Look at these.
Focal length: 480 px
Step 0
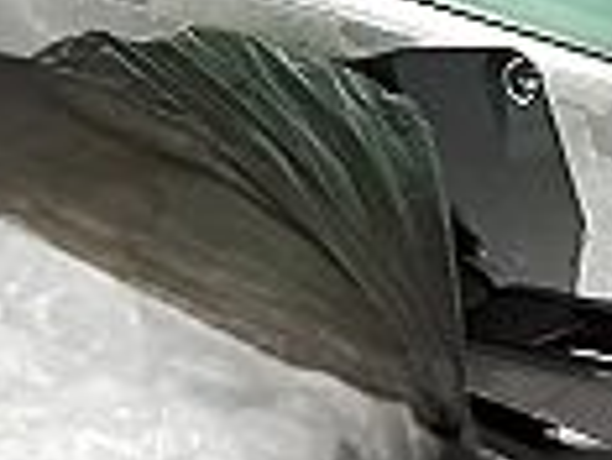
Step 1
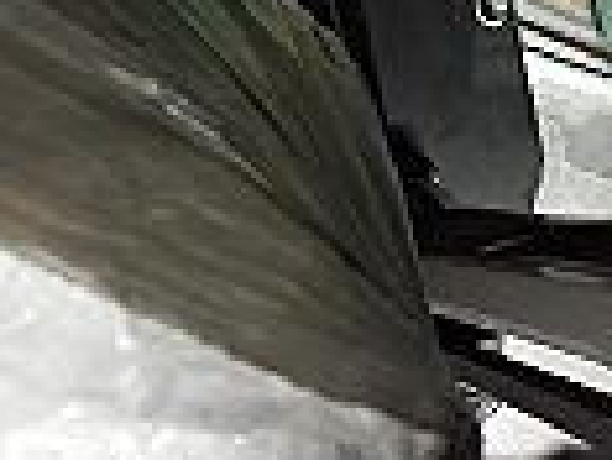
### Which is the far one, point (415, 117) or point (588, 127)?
point (588, 127)

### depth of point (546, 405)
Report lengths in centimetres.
20.5 cm

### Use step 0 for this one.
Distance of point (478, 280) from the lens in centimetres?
52.9 cm

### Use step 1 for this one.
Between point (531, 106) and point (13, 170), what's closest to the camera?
point (13, 170)

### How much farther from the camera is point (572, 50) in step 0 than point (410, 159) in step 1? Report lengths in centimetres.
77.2 cm

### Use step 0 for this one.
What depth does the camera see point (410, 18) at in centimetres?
89.7 cm

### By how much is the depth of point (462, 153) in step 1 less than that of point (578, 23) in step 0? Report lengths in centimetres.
61.8 cm

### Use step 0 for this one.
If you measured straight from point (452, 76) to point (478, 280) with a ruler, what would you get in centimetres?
23.2 cm

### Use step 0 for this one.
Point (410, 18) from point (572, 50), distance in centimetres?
63.4 cm

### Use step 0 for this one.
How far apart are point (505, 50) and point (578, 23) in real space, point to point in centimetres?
76.9 cm

